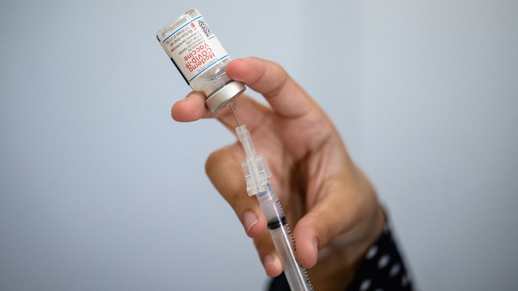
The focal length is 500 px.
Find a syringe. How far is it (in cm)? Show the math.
Location: (272, 211)
Edge pixels: (229, 103), (302, 289)
Apparent size = √((302 - 229)² + (289 - 103)²) = 200 px
True size ≈ 9.5 cm
Distance = focal length · true size / apparent size = 500 · 9.5 / 200 = 23.8 cm
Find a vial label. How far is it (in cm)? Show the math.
Location: (194, 48)
Edge pixels: (187, 21), (199, 75)
Apparent size = √((199 - 187)² + (75 - 21)²) = 55 px
True size ≈ 2.5 cm
Distance = focal length · true size / apparent size = 500 · 2.5 / 55 = 22.7 cm
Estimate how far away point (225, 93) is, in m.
0.234
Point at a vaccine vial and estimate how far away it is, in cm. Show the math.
Location: (200, 58)
Edge pixels: (175, 19), (228, 103)
Apparent size = √((228 - 175)² + (103 - 19)²) = 99 px
True size ≈ 4.5 cm
Distance = focal length · true size / apparent size = 500 · 4.5 / 99 = 22.7 cm
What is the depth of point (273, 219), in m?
0.238
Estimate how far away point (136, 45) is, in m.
0.364
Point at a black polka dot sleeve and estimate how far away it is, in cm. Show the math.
Location: (372, 270)
Edge pixels: (269, 289), (403, 263)
Apparent size = √((403 - 269)² + (289 - 263)²) = 136 px
True size ≈ 8.4 cm
Distance = focal length · true size / apparent size = 500 · 8.4 / 136 = 30.9 cm
